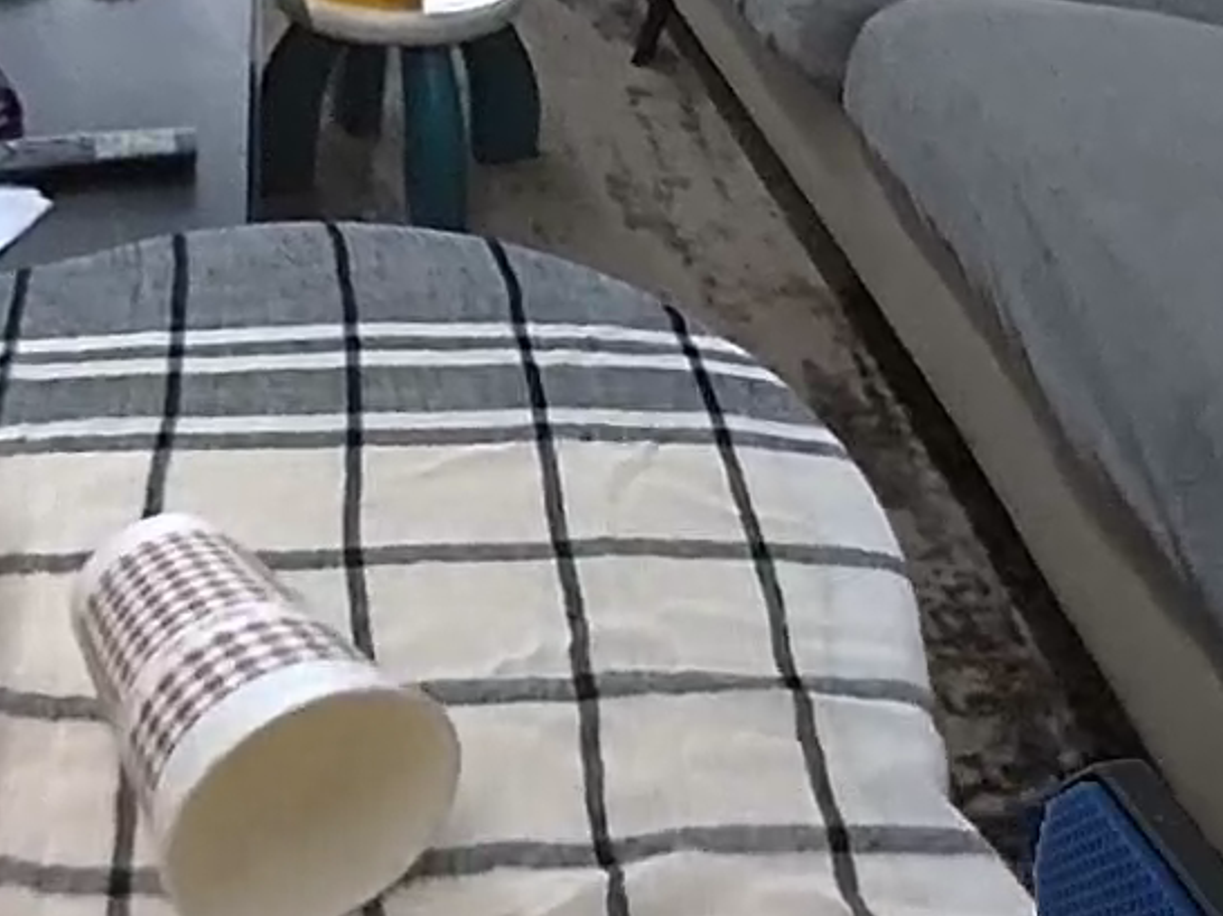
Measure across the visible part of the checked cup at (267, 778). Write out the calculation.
Physical span ~ 10.1 cm
Opposite edges: (71, 621), (397, 881)
Span in the image = sqrt((397 - 71)**2 + (881 - 621)**2) = 417 px
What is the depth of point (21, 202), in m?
0.719
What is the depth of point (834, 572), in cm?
40.8
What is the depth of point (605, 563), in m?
0.406
